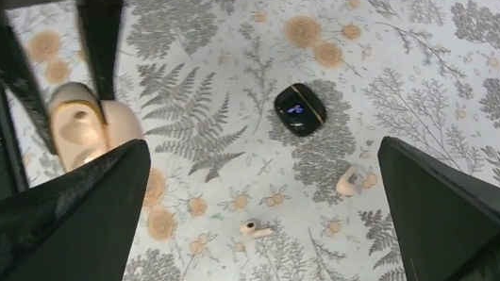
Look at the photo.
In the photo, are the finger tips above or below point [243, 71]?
below

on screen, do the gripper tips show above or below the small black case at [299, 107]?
below

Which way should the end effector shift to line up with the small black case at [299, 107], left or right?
right

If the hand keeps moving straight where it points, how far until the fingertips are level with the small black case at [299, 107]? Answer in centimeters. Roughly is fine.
18 centimeters

